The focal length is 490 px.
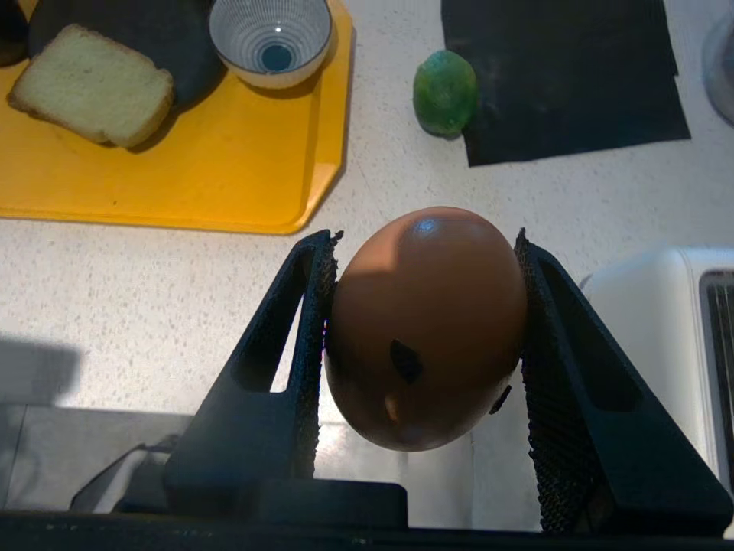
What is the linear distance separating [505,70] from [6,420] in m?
1.339

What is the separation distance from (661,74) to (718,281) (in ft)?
1.068

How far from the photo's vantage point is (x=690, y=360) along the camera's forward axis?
287 millimetres

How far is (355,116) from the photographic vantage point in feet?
1.635

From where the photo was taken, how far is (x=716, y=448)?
27.4cm

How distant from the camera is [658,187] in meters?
0.490

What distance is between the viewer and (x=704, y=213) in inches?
19.13

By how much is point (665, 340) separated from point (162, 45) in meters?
0.518

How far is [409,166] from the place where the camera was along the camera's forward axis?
0.487 meters

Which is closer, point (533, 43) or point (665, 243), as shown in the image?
point (665, 243)

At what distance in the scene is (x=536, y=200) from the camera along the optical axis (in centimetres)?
48.2

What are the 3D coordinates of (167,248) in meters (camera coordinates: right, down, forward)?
(-0.186, -0.025, 0.461)

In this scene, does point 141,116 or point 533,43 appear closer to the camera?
point 141,116

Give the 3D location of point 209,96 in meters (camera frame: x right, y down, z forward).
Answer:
(-0.158, -0.181, 0.498)

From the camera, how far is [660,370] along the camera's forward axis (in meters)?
0.302

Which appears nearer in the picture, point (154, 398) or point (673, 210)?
point (154, 398)

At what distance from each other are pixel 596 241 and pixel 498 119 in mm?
157

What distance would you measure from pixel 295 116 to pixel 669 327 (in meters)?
0.378

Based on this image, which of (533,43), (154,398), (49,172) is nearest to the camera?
(154,398)

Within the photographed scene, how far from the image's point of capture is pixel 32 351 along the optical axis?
0.436 meters

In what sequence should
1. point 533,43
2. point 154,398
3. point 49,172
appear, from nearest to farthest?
1. point 154,398
2. point 49,172
3. point 533,43

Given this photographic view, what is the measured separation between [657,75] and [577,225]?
0.202m

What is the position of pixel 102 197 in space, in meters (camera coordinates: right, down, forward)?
(-0.252, -0.075, 0.470)
